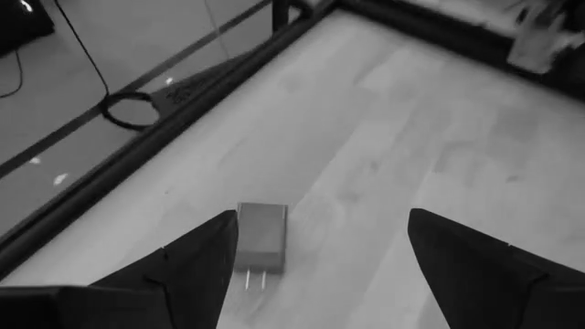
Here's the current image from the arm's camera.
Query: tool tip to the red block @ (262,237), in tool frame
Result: Left: 3.7 cm, then down: 8.4 cm, then forward: 11.7 cm.
